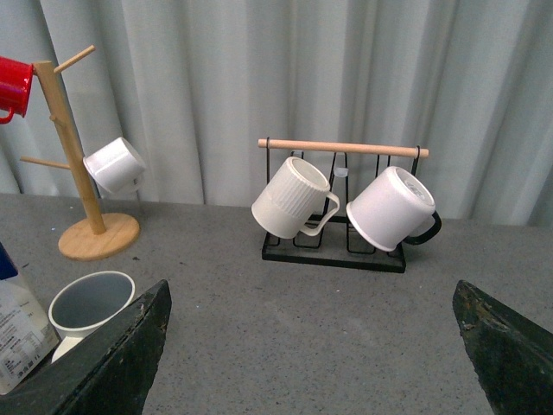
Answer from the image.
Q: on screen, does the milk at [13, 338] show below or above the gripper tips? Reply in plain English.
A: In the picture, the milk at [13, 338] is below the gripper tips.
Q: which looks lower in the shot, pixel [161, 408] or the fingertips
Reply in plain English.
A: In the shot, pixel [161, 408] appears lower than the fingertips.
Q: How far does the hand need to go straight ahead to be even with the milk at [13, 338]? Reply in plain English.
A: The remaining forward travel before the fingers are even with the milk at [13, 338] is 15 cm.
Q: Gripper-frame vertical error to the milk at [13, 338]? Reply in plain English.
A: The up/down move of the end effector in its own frame that lines it up with the milk at [13, 338] is 20 cm down.
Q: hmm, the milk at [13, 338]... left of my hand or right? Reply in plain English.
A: Relative to the gripper, the milk at [13, 338] is on the left.
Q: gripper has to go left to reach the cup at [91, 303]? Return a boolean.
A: True
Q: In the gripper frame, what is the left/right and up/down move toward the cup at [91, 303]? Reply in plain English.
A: The sideways and vertical offset from the gripper's axis to the cup at [91, 303] is 22 cm left and 21 cm down.
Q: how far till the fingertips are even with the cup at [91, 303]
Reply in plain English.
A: Along the tool axis, the cup at [91, 303] sits beyond the tool tip by 21 cm.
